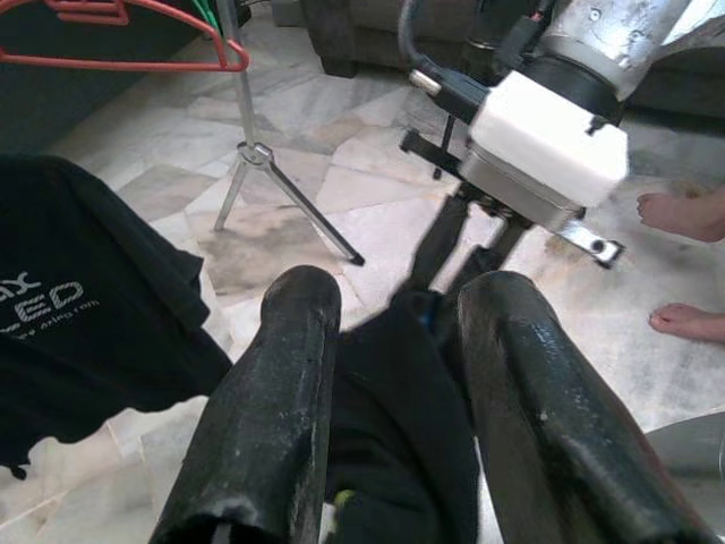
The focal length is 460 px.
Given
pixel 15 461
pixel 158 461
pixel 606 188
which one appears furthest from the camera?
pixel 158 461

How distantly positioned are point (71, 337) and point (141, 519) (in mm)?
420

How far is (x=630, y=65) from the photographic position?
0.617 feet

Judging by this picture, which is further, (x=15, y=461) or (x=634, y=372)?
(x=634, y=372)

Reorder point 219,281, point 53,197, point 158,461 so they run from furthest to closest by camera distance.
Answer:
point 219,281
point 158,461
point 53,197

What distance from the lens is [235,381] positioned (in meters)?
0.06

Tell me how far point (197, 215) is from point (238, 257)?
0.19 meters

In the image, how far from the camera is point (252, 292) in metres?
1.04

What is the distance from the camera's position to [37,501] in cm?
80.4

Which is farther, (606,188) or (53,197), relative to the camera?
(53,197)

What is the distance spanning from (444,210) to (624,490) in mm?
171

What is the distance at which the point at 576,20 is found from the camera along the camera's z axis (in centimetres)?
18.7

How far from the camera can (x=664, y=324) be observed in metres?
0.94

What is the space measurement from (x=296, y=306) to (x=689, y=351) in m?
1.10

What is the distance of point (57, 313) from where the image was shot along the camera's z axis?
52.3 centimetres

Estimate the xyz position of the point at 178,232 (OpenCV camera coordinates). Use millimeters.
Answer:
(-474, -113, 1148)

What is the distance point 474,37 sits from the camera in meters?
0.94

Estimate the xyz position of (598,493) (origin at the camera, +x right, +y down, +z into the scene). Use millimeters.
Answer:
(32, 29, 61)

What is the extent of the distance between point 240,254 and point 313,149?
43.0 centimetres

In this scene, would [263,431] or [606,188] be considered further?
[606,188]

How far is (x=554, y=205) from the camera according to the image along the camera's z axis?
0.16 m

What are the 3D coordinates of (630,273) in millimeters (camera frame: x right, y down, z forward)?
(617, -9, 1038)

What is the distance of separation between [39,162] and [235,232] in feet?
2.50
